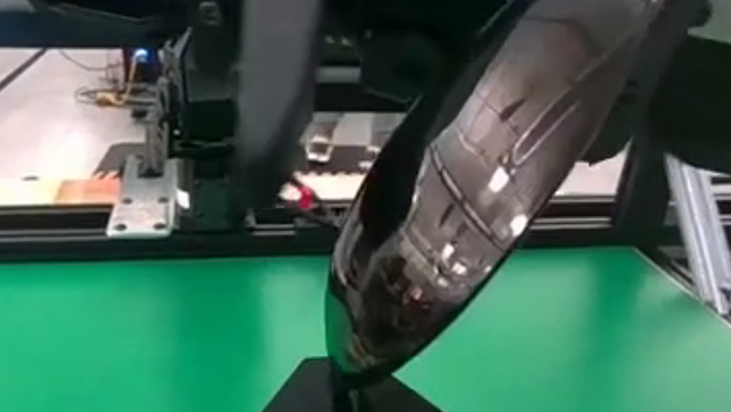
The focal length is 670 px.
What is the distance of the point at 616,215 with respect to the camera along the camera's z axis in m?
0.595

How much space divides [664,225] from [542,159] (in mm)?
549

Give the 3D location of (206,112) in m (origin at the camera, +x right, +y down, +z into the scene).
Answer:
(-0.112, -0.065, 0.467)

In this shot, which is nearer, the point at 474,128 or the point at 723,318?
the point at 474,128

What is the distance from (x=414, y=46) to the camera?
0.514ft

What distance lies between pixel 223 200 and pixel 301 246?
71 millimetres

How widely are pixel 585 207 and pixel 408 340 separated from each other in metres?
0.568

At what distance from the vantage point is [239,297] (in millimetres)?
460

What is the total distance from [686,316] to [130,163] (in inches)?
19.09

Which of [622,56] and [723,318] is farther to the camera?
[723,318]

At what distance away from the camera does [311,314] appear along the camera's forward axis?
1.474 ft

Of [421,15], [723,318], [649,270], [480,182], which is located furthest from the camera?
[649,270]

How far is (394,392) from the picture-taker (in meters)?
0.090

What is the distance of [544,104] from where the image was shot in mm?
79

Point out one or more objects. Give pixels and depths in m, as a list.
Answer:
- spoon (493, 155): 0.078 m

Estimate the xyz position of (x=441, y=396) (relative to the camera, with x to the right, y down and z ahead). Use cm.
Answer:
(4.3, 11.0, 38.3)

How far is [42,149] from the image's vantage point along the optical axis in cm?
305.6

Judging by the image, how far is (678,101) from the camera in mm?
157
